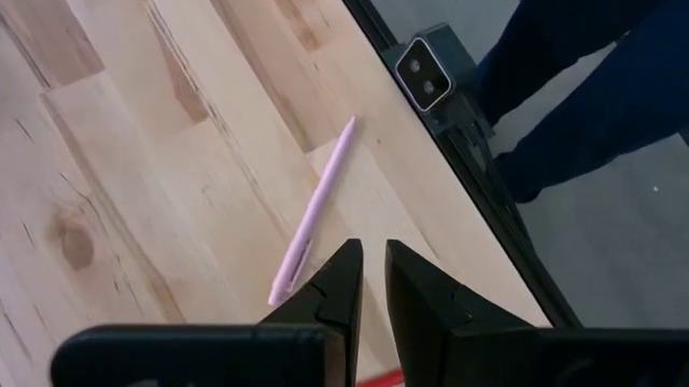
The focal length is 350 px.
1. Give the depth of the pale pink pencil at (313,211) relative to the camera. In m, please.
From the viewpoint of this photo, the pale pink pencil at (313,211) is 0.247 metres away.
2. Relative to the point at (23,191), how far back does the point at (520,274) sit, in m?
How much farther the point at (520,274) is than the point at (23,191) from the camera: 0.053 metres.
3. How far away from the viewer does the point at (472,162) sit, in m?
Along the camera's viewing axis, the point at (472,162) is 0.275 metres out.
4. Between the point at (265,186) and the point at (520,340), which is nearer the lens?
In this photo, of the point at (520,340) and the point at (265,186), the one closer to the camera is the point at (520,340).
